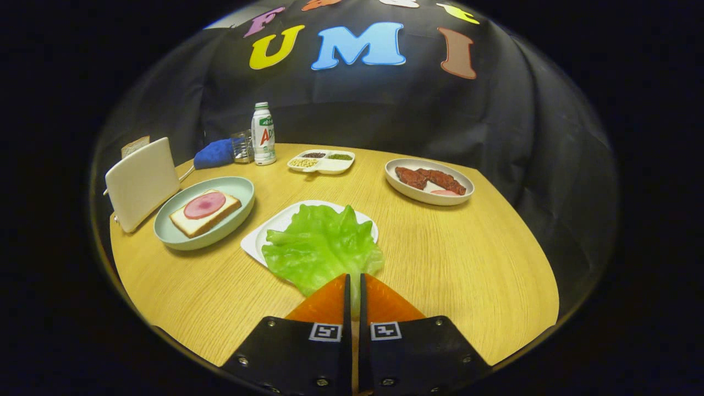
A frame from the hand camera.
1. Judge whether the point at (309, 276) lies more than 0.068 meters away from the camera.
yes
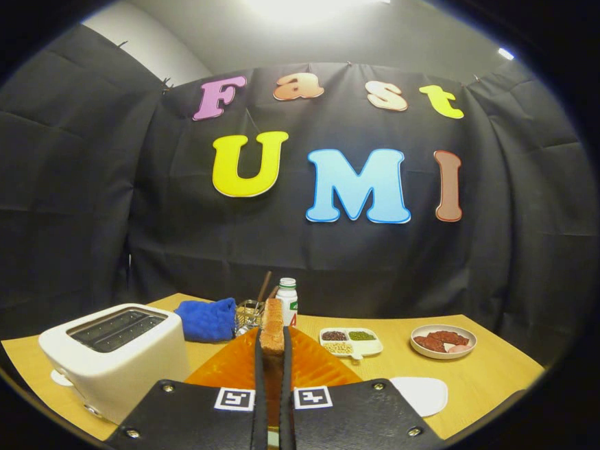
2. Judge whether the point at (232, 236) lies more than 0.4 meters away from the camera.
yes
